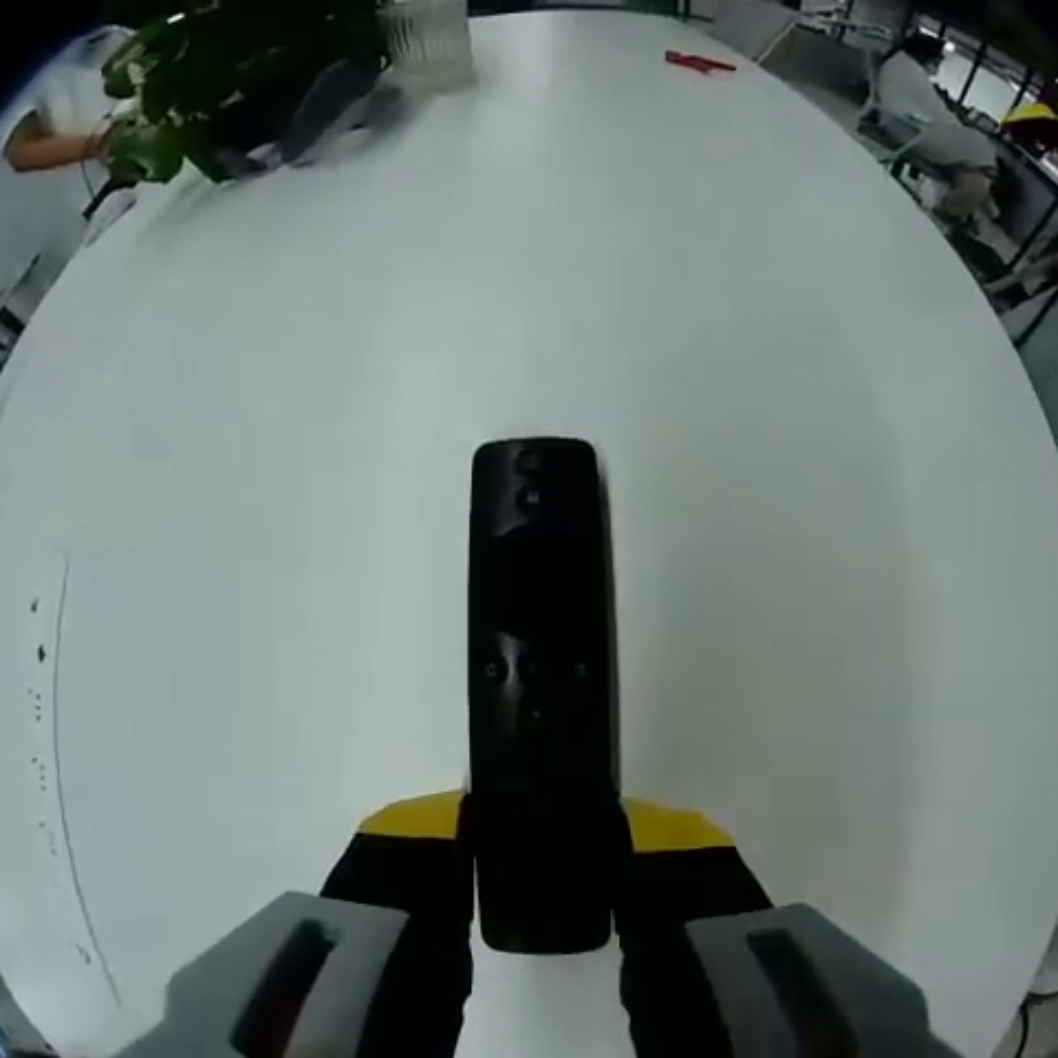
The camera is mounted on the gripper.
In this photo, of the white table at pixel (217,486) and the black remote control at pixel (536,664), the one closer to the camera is the black remote control.
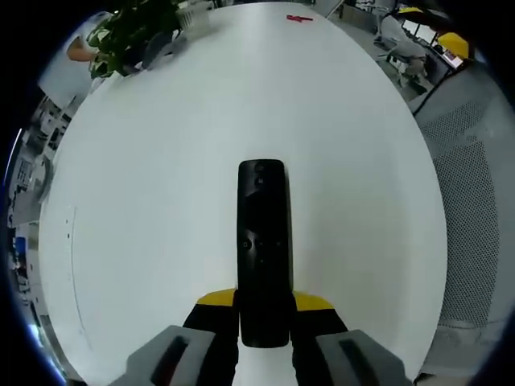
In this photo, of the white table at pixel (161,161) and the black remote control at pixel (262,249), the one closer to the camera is the black remote control.
